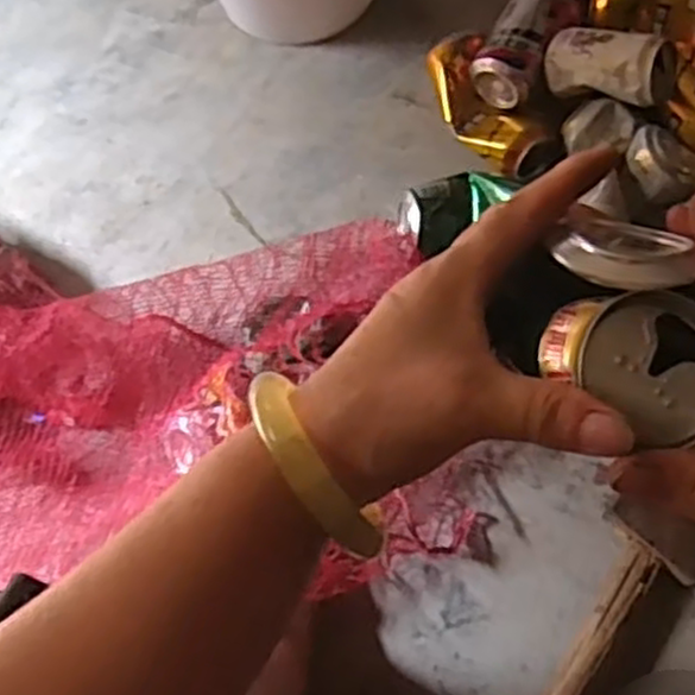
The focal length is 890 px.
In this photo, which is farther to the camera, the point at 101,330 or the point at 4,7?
the point at 4,7

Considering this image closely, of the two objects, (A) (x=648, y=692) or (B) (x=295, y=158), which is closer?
(A) (x=648, y=692)

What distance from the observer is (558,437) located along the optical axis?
27.5 cm

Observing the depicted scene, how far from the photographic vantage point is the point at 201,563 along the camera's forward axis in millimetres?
296

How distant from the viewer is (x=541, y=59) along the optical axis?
865 millimetres

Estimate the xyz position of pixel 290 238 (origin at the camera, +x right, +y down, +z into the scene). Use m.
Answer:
(-0.055, -0.109, 0.889)

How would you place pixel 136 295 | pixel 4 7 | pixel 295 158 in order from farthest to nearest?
pixel 4 7 → pixel 295 158 → pixel 136 295

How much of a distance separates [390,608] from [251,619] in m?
0.521

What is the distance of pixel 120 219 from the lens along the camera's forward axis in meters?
0.968

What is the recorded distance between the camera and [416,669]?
30.92 inches

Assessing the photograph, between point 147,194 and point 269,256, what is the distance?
17.9cm

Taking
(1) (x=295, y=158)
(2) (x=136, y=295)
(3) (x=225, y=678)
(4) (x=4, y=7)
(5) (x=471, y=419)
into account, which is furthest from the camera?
(4) (x=4, y=7)

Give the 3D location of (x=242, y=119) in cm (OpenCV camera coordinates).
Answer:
(-11.2, -25.0, 98.0)

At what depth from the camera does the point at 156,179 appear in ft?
3.200

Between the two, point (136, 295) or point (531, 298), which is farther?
point (136, 295)

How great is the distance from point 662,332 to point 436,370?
0.076m

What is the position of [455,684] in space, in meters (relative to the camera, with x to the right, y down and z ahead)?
(0.096, 0.296, 0.779)

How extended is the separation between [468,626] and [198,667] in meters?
0.527

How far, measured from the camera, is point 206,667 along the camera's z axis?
304 mm

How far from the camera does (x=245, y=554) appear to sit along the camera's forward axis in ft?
0.976

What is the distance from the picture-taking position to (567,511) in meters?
0.792

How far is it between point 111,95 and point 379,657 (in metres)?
0.665

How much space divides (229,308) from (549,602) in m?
0.402
